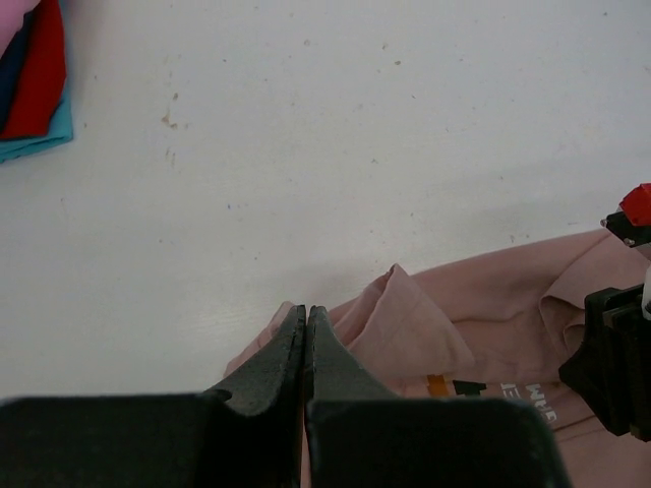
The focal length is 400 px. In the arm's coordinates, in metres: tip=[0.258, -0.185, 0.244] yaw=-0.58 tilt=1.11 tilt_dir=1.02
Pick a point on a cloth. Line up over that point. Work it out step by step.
Cloth: at (488, 295)
Where the gripper would land: (335, 338)
Error right in the image ~ 0.146 m
Error up in the image ~ 0.040 m
Image right, in the arm's axes = (cos(yaw), sin(yaw)) = (cos(-0.58), sin(-0.58)) = (0.836, -0.548)
Image up, in the arm's axes = (-sin(yaw), cos(yaw)) = (0.548, 0.836)
Move = error right * image right + error up * image up = 0.146 * (0.836, -0.548) + 0.040 * (0.548, 0.836) = (0.144, -0.047) m
New position = tip + move = (0.258, -0.185) + (0.144, -0.047) = (0.402, -0.232) m
Distance to move = sqrt(0.144**2 + (-0.047)**2) = 0.151 m
Lined up before moving (within 0.02 m)? 0.151 >= 0.02, so no
